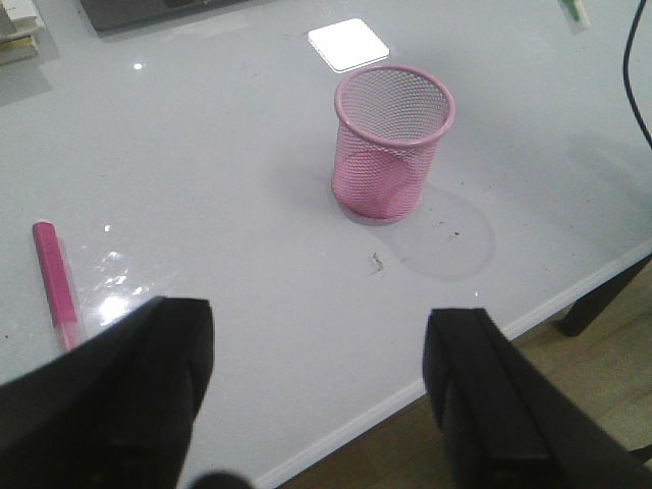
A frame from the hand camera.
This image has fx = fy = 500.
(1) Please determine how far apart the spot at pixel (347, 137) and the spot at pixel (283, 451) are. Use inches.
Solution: About 8.6 in.
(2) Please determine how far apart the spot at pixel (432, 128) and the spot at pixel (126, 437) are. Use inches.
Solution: About 13.8 in.
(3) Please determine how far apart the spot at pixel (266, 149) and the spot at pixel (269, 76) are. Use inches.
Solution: About 4.2 in.
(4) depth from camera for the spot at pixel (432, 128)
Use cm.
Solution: About 38.8 cm.
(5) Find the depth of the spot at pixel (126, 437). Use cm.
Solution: About 7.3 cm.
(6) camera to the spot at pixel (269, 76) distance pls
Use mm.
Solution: About 532 mm.
